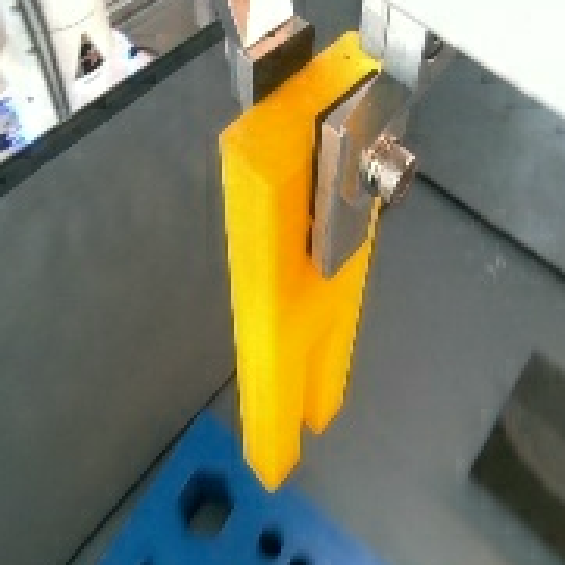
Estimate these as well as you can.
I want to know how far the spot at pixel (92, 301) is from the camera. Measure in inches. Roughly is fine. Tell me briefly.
The spot at pixel (92, 301) sits 16 inches from the camera.

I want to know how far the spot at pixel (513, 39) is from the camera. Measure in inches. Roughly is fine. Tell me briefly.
The spot at pixel (513, 39) sits 3 inches from the camera.

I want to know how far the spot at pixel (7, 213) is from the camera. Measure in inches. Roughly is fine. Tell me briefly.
The spot at pixel (7, 213) sits 14 inches from the camera.

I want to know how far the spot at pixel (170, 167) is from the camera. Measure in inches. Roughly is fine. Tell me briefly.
The spot at pixel (170, 167) sits 17 inches from the camera.

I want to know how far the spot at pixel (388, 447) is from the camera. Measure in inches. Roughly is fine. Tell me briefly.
The spot at pixel (388, 447) sits 18 inches from the camera.

